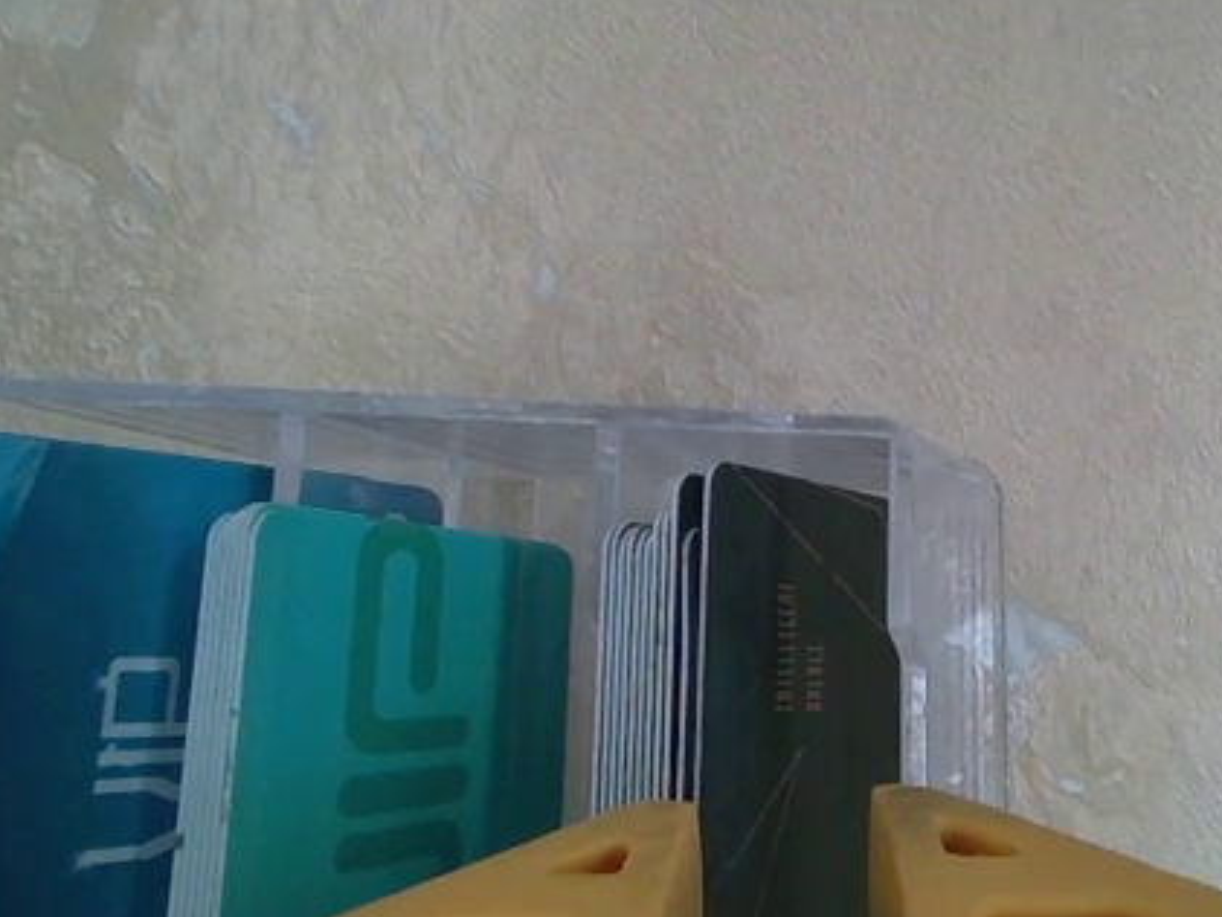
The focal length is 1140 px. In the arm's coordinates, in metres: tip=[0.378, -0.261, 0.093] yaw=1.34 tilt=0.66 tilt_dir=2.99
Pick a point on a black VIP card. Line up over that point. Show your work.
Black VIP card: pixel (799, 665)
Spot straight below the gripper: (792, 796)
Error right in the picture: about 0.001 m
Error up in the picture: about 0.014 m
Picture right, in the arm's axes = (cos(yaw), sin(yaw)) = (cos(1.34), sin(1.34)) = (0.229, 0.973)
Picture up, in the arm's axes = (-sin(yaw), cos(yaw)) = (-0.973, 0.229)
Move = error right * picture right + error up * picture up = 0.001 * (0.229, 0.973) + 0.014 * (-0.973, 0.229) = (-0.013, 0.004) m
Goal = tip + move = (0.378, -0.261) + (-0.013, 0.004) = (0.365, -0.257) m
Length of the move = sqrt((-0.013)^2 + 0.004^2) = 0.014 m
Lined up to begin with (within 0.02 m)? 0.014 < 0.02, so yes
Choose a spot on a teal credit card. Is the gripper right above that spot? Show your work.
Teal credit card: pixel (375, 750)
Spot straight below the gripper: (792, 796)
Error right in the picture: about -0.043 m
Error up in the picture: about 0.004 m
Picture right, in the arm's axes = (cos(yaw), sin(yaw)) = (cos(1.34), sin(1.34)) = (0.229, 0.973)
Picture up, in the arm's axes = (-sin(yaw), cos(yaw)) = (-0.973, 0.229)
Move = error right * picture right + error up * picture up = -0.043 * (0.229, 0.973) + 0.004 * (-0.973, 0.229) = (-0.014, -0.041) m
Goal = tip + move = (0.378, -0.261) + (-0.014, -0.041) = (0.364, -0.302) m
Length of the move = sqrt((-0.014)^2 + (-0.041)^2) = 0.043 m
Lined up (within 0.02 m)? 0.043 >= 0.02, so no
